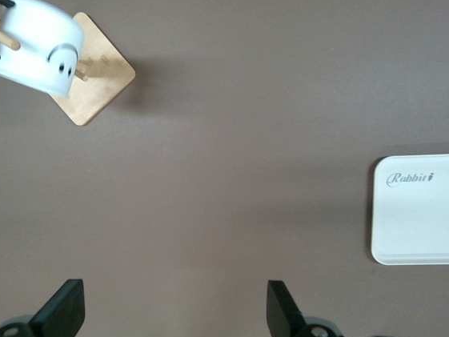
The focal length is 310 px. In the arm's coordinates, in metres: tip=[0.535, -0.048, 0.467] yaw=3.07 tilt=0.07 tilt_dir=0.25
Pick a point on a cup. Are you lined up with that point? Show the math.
Cup: pixel (50, 36)
Spot straight below the gripper: (206, 184)
Gap right in the image: about -0.154 m
Gap up in the image: about 0.200 m
Image right, in the arm's axes = (cos(yaw), sin(yaw)) = (cos(3.07), sin(3.07)) = (-0.997, 0.072)
Image up, in the arm's axes = (-sin(yaw), cos(yaw)) = (-0.072, -0.997)
Move = gap right * image right + gap up * image up = -0.154 * (-0.997, 0.072) + 0.200 * (-0.072, -0.997) = (0.139, -0.210) m
New position = tip + move = (0.535, -0.048) + (0.139, -0.210) = (0.674, -0.258) m
Distance to move = sqrt(0.139^2 + (-0.210)^2) = 0.252 m
Lined up (within 0.02 m)? 0.252 >= 0.02, so no
